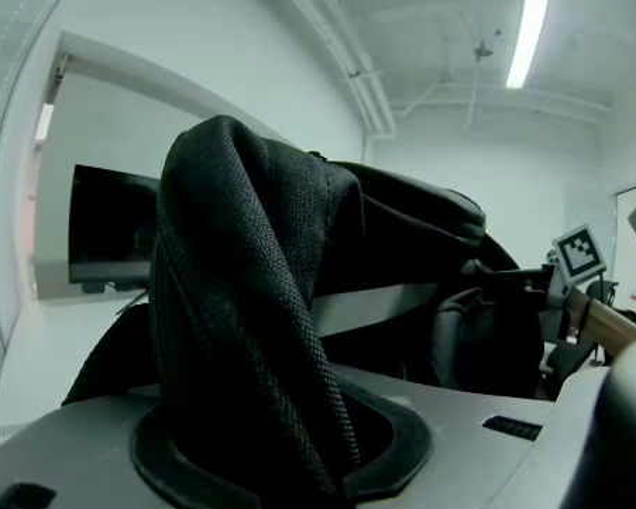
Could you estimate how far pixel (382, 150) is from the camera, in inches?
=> In this image, the depth of pixel (382, 150) is roughly 123.6 inches.
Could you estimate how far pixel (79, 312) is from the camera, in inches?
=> In this image, the depth of pixel (79, 312) is roughly 18.6 inches.
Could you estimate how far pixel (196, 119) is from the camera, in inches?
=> In this image, the depth of pixel (196, 119) is roughly 38.0 inches.
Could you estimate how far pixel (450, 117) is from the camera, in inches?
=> In this image, the depth of pixel (450, 117) is roughly 105.7 inches.
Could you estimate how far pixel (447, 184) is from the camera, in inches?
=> In this image, the depth of pixel (447, 184) is roughly 105.9 inches.
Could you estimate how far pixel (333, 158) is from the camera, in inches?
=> In this image, the depth of pixel (333, 158) is roughly 88.2 inches.
